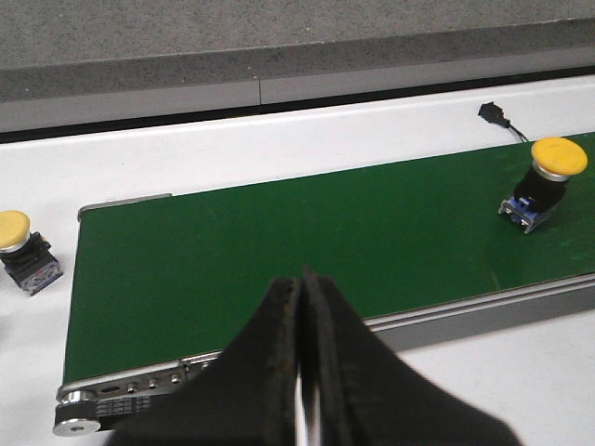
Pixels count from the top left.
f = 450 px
distance camera to the spot at pixel column 134, row 96: 0.539 m
distance camera to the spot at pixel column 466, row 292: 0.343 m
distance camera to the spot at pixel column 345, row 346: 0.082 m
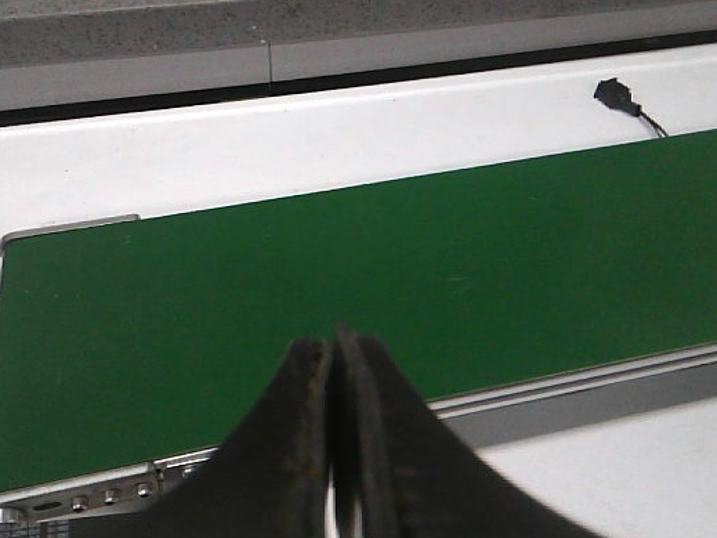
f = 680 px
distance camera to the spot at pixel column 223, row 263: 0.380 m
distance camera to the spot at pixel column 265, row 166: 0.526 m
distance camera to the spot at pixel column 381, row 132: 0.556 m
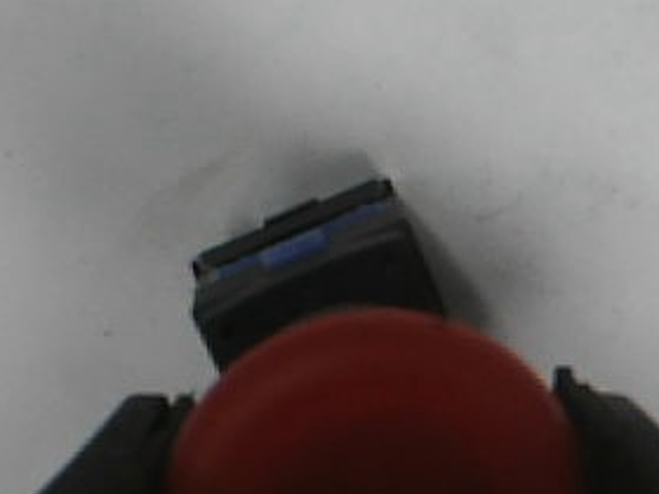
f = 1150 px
distance camera to the spot at pixel column 606, row 198: 0.179 m
distance camera to the spot at pixel column 114, row 67: 0.173 m
distance camera to the spot at pixel column 309, row 292: 0.146 m
